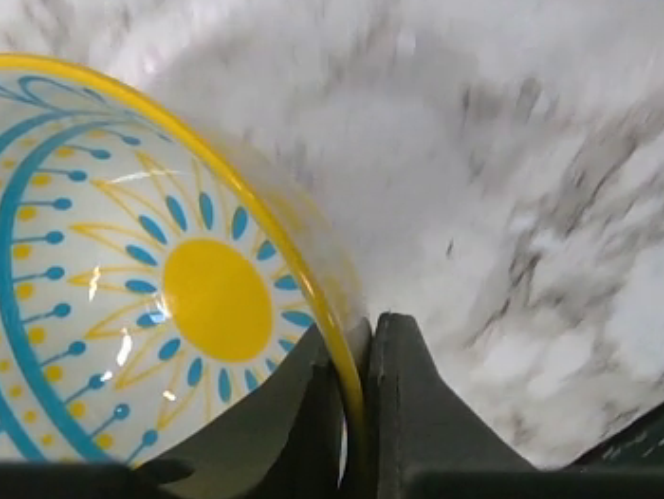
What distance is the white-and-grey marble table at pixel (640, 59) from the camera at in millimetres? ~219 millimeters
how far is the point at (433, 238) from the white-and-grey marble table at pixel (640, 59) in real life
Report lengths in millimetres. ~85 millimeters
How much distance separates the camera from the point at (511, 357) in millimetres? ~251 millimeters
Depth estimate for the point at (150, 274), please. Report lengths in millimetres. ~183 millimeters
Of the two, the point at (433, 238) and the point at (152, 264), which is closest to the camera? the point at (152, 264)
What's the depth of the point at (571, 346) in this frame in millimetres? ~248 millimeters
